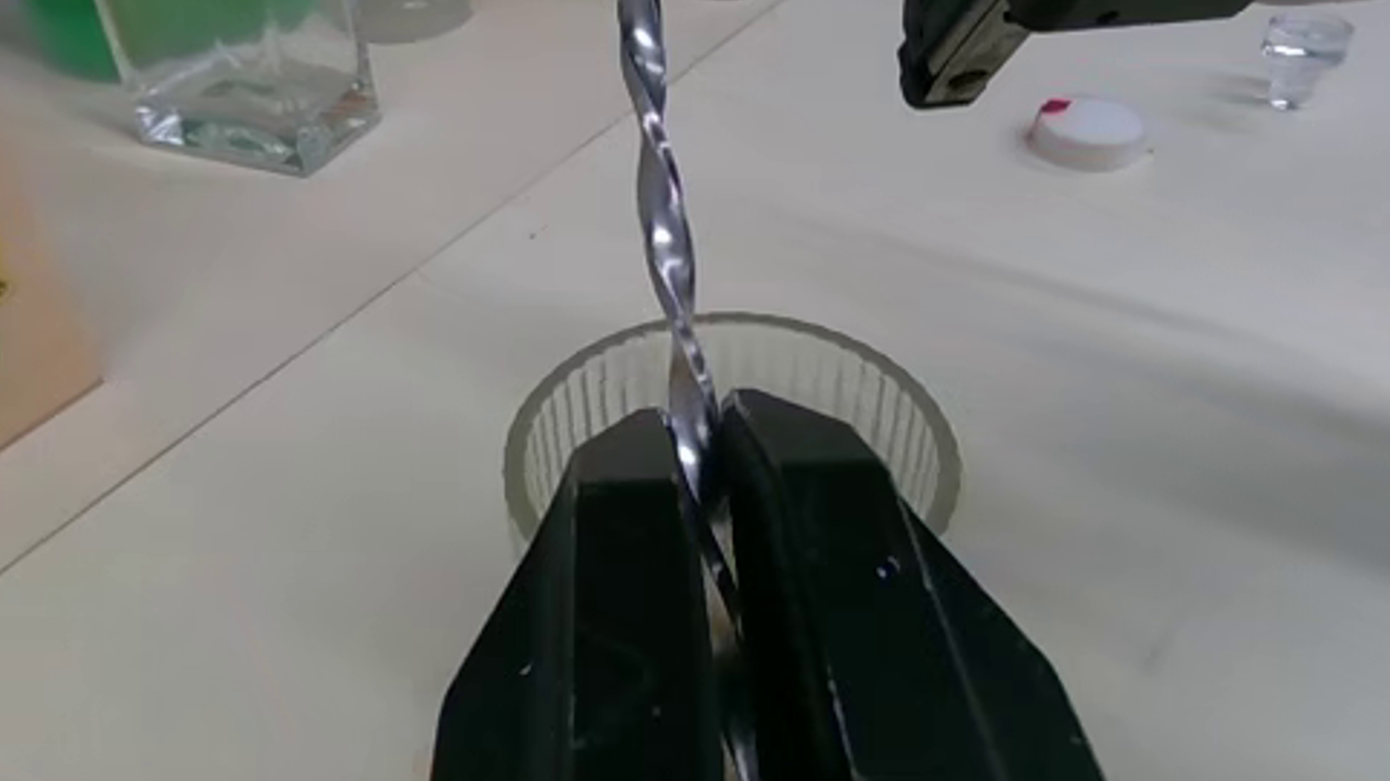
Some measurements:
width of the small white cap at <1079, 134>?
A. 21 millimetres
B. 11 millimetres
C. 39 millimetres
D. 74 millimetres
C
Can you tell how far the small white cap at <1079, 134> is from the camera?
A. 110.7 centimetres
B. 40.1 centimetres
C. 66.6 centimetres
B
